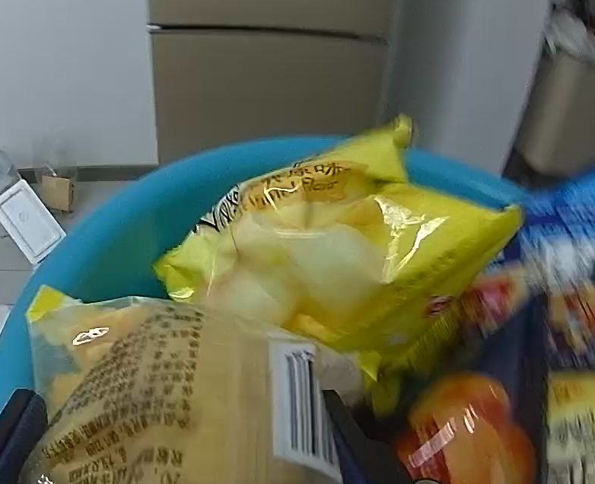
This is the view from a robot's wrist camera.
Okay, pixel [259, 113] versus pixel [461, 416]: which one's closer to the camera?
Pretty sure it's pixel [461, 416].
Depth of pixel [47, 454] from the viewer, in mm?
It's roughly 75 millimetres from the lens.
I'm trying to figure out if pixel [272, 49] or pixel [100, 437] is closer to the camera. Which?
Looks like pixel [100, 437].
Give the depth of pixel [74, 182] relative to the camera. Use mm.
Estimated at 1502 millimetres.
